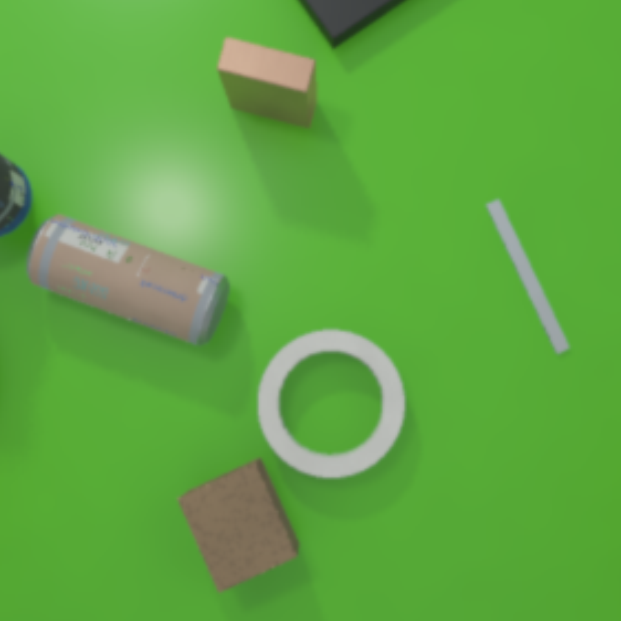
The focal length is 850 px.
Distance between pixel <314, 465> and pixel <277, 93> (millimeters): 257 millimeters
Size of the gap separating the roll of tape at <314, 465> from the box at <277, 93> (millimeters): 154 millimeters
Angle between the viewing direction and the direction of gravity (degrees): 5°
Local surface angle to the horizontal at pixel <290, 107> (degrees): 90°
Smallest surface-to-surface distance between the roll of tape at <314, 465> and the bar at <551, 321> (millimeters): 114 millimeters
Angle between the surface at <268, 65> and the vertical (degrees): 90°
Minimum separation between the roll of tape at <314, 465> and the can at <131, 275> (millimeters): 46 millimeters
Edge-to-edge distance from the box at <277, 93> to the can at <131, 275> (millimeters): 122 millimeters
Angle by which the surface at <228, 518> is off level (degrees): 0°
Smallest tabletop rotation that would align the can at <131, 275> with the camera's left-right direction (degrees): 20°
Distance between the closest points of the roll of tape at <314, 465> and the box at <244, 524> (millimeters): 13 millimeters
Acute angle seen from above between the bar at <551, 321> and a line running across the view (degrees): 66°
